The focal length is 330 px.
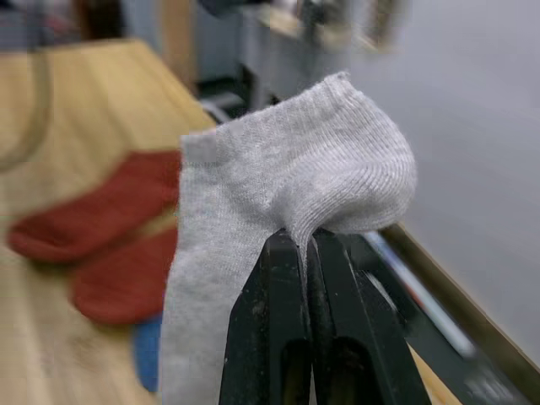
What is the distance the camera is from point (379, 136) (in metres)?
0.10

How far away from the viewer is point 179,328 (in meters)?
0.12

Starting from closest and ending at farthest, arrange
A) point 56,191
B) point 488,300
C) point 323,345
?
point 323,345 < point 56,191 < point 488,300

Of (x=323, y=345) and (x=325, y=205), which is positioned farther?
(x=325, y=205)

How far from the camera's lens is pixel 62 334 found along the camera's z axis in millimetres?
256

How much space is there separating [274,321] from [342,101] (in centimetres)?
6.9

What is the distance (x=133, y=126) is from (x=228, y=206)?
37.4 cm

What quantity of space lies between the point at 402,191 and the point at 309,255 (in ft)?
0.11

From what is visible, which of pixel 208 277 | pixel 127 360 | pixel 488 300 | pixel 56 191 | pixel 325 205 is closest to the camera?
pixel 325 205

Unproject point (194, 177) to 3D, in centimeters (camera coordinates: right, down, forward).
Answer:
(-2.9, -0.9, 12.3)

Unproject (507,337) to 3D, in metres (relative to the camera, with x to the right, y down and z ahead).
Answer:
(0.608, 0.344, 0.846)

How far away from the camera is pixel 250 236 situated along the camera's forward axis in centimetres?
11.2

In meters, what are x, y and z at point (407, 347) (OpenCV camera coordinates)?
(0.025, 0.026, 0.060)

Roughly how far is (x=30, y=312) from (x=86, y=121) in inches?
10.51

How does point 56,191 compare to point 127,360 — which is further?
point 56,191

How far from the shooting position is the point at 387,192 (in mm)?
90

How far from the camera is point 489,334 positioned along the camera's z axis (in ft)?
2.85

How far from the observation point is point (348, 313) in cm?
6.3

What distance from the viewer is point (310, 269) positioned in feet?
0.26

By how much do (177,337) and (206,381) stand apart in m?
0.02

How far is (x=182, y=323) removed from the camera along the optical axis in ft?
0.38
